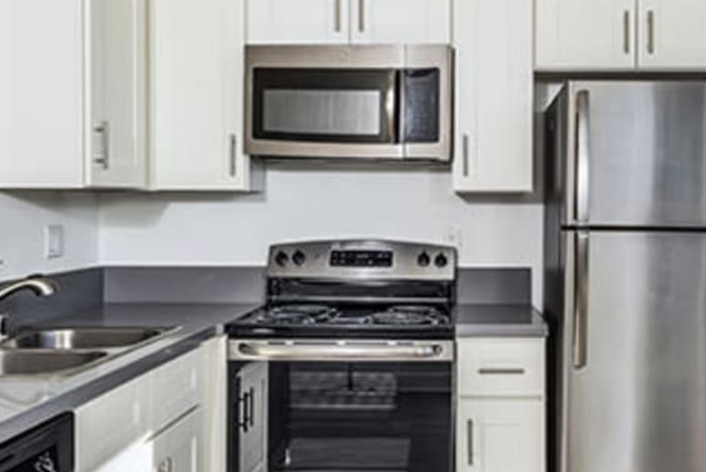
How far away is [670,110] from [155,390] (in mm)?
1710

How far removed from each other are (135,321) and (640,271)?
5.40 feet

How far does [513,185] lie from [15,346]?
1.69 metres

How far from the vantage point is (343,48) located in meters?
3.45

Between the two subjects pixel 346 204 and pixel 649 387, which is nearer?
pixel 649 387

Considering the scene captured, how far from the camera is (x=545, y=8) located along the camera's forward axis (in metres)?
3.41

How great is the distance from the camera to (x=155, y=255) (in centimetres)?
389

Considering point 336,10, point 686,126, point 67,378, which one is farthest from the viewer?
point 336,10

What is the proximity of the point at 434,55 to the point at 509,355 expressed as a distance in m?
1.07

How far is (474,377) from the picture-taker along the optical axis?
3.16 meters

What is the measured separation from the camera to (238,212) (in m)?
3.86

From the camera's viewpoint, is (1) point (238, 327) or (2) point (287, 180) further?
(2) point (287, 180)

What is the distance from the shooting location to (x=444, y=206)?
3.76 meters

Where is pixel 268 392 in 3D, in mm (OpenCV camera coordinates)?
(-266, 508, 3216)

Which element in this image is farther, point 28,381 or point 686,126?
point 686,126

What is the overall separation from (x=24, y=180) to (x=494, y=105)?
155 cm

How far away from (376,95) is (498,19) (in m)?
0.52

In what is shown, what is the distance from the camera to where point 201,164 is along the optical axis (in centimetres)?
357

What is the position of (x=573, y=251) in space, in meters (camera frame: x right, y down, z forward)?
(0.68, 0.05, 2.96)

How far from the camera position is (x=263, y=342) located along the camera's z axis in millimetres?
3192

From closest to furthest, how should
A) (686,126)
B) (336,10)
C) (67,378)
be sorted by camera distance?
(67,378)
(686,126)
(336,10)

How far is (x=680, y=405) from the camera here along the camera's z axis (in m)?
2.92

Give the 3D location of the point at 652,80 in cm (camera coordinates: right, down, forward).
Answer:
(116, -61, 367)
